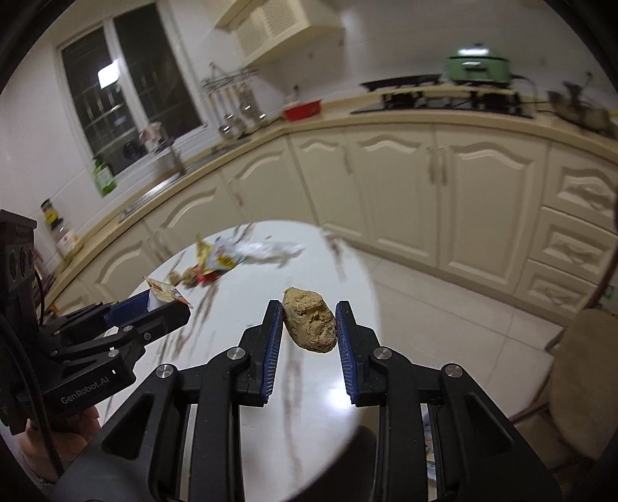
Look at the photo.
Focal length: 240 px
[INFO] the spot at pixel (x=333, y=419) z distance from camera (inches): 7
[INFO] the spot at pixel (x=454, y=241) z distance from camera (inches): 34
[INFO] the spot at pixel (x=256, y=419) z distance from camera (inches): 7
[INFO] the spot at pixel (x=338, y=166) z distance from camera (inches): 44
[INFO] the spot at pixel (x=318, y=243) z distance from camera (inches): 15
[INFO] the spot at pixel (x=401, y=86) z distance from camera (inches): 29
